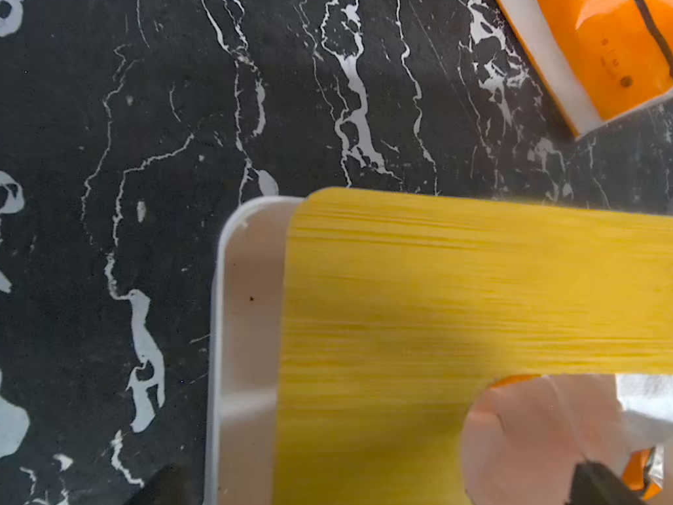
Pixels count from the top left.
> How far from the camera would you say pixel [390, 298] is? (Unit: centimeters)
11.6 cm
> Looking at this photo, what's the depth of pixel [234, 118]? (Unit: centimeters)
21.3 cm
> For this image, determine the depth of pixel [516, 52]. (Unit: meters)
0.274 m
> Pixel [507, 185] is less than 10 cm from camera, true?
no
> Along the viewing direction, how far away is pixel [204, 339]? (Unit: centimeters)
19.7 cm
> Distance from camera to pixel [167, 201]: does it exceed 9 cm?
yes
